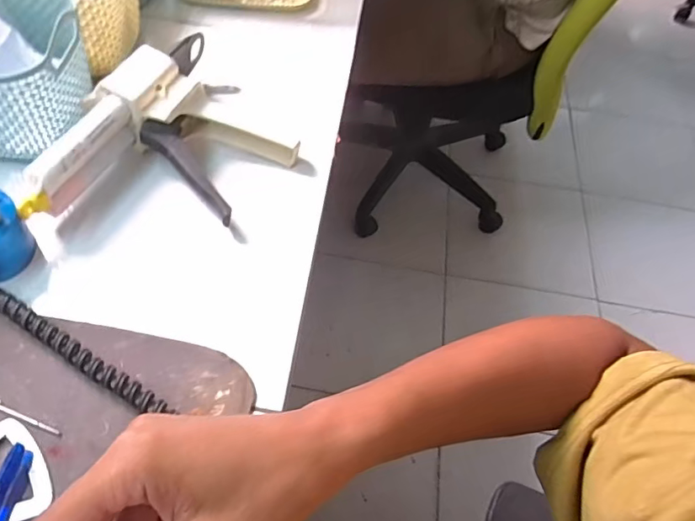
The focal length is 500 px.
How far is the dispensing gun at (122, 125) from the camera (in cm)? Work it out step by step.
Endpoints: (16, 205), (299, 143)
True size ≈ 22.2 cm
Size in pixels = sqrt((299 - 16)^2 + (205 - 143)^2) = 290 px
Distance from the camera = focal length * true size / size in pixels = 500 * 22.2 / 290 = 38.3 cm
